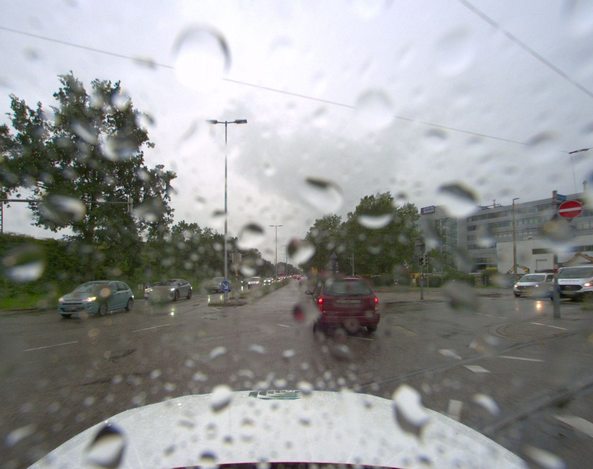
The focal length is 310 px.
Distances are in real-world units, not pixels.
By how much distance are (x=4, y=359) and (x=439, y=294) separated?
26.3 m

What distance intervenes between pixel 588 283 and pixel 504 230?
31.8ft

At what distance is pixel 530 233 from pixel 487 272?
3308 centimetres

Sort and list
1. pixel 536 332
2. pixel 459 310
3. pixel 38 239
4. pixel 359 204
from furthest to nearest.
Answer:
pixel 359 204, pixel 38 239, pixel 459 310, pixel 536 332

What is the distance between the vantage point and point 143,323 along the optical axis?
387 inches

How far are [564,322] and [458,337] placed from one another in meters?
4.65

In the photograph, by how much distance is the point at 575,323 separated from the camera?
9.51m

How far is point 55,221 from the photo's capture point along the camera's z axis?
2848cm

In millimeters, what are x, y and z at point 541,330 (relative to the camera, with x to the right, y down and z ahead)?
(6139, 2439, 8298)

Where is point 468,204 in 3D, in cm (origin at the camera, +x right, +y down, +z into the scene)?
(643, -106, 1277)

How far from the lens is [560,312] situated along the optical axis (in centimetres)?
1121

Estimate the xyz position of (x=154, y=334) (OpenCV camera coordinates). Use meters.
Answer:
(-3.85, 2.65, 7.90)

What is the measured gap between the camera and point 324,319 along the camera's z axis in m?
7.24

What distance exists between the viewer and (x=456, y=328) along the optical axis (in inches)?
346

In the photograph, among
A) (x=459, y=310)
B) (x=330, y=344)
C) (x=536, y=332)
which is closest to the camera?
(x=330, y=344)

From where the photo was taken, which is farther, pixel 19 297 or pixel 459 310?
pixel 19 297

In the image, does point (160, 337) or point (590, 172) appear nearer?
point (160, 337)

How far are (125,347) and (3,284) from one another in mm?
21976

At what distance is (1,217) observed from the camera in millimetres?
30803

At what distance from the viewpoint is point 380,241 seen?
52.1 metres

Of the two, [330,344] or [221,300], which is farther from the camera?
[221,300]

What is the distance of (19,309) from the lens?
15.4 m

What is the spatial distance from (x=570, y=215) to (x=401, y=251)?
41890 millimetres
